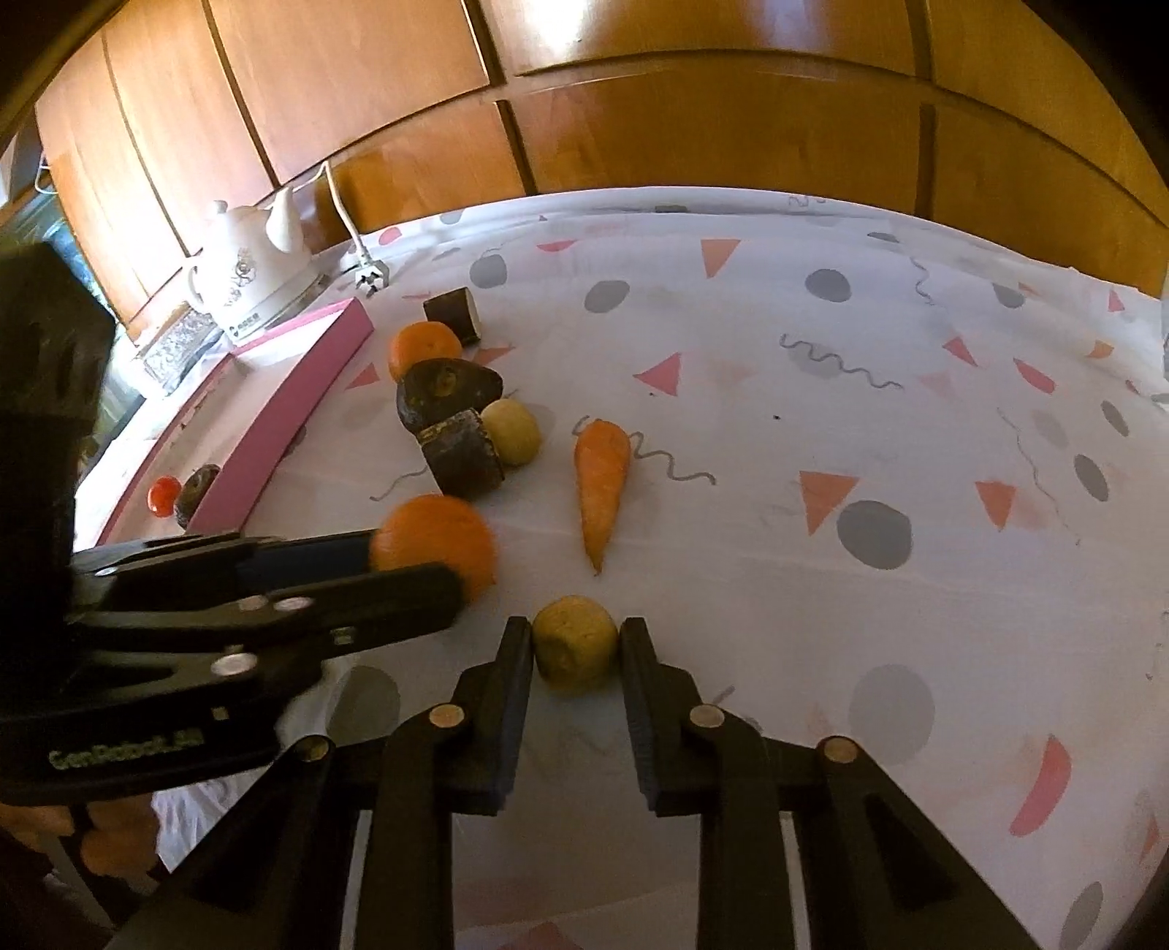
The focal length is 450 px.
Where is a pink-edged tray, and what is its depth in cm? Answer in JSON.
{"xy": [241, 420], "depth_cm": 27.5}
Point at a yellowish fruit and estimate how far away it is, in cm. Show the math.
Position in the image: (574, 631)
Endpoints: (575, 595), (575, 691)
Apparent size = 691 − 595 = 96 px
Physical size ≈ 2.6 cm
Distance from the camera = focal length × physical size / apparent size = 450 × 2.6 / 96 = 12.2 cm
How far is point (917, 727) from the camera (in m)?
0.090
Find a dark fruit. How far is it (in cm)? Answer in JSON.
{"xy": [436, 390], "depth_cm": 19.2}
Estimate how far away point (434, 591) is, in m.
0.113
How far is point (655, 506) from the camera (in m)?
0.158
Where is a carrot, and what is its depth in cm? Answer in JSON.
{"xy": [603, 443], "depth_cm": 16.2}
